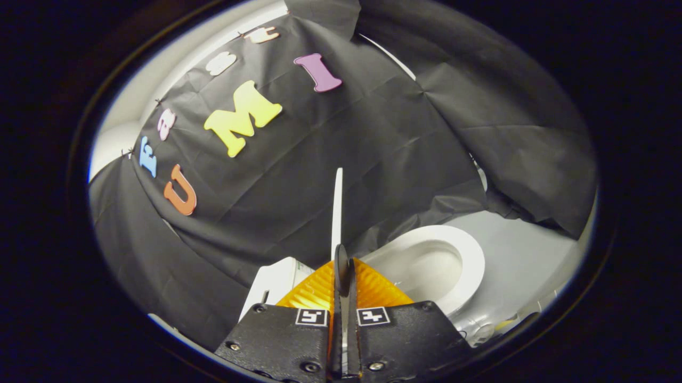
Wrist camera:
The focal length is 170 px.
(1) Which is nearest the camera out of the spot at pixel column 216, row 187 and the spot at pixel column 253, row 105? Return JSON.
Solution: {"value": "spot at pixel column 253, row 105"}
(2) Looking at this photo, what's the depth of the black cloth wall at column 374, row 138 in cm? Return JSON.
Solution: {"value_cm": 88.5}
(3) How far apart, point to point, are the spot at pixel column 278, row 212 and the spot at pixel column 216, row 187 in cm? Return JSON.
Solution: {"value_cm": 42.7}
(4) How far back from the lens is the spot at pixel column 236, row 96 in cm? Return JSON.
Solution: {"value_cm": 61.7}
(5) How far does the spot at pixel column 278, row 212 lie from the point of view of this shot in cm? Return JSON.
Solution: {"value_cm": 94.2}
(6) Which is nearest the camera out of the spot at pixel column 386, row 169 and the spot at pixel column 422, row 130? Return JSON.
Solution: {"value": "spot at pixel column 422, row 130"}
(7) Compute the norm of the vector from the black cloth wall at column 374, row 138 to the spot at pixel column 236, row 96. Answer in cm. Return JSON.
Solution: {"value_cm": 82.3}
